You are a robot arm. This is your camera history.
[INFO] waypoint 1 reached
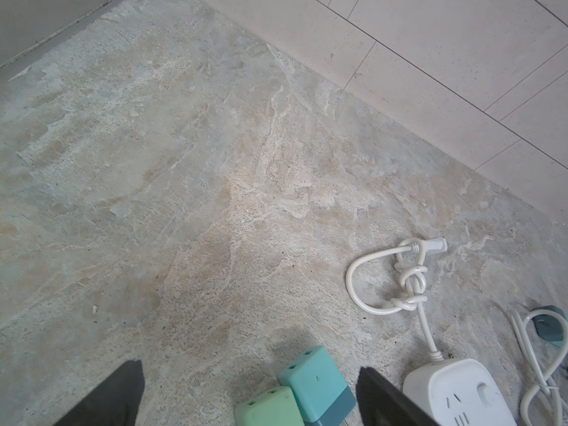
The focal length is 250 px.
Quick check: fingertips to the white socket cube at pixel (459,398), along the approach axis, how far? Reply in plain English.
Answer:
Approximately 6.8 cm.
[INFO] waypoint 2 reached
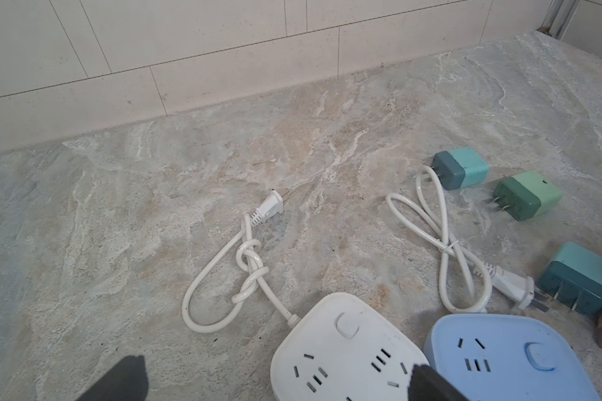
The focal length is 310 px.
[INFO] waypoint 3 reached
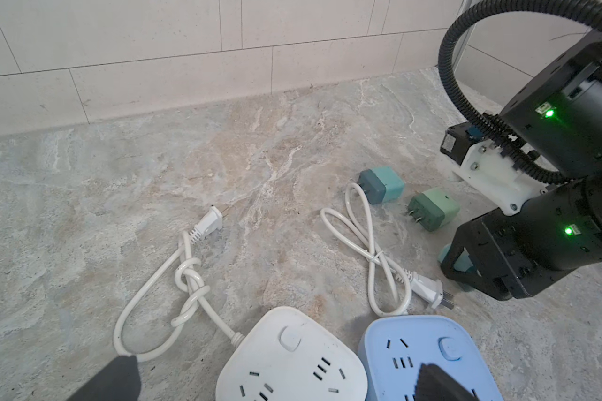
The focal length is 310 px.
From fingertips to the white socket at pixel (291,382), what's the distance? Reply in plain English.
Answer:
Approximately 16.4 cm.
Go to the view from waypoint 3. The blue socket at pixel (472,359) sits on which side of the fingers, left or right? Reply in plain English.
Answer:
right
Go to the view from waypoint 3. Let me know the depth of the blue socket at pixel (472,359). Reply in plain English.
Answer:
About 25.6 cm.
